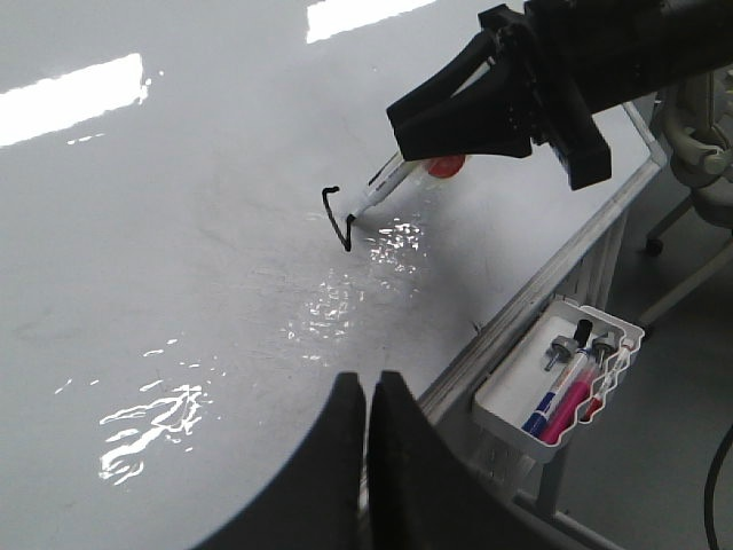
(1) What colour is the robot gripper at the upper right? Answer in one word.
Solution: Black
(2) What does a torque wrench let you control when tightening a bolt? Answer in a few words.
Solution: How much turning force is applied
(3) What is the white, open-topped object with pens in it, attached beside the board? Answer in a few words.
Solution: A small tray
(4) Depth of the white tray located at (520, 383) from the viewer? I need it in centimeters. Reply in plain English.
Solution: The scene depth at the white tray located at (520, 383) is 58.4 cm.
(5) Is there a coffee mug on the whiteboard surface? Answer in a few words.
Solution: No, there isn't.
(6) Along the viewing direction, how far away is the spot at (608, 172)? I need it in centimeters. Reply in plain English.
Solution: In this image, the depth of the spot at (608, 172) is roughly 27.4 cm.
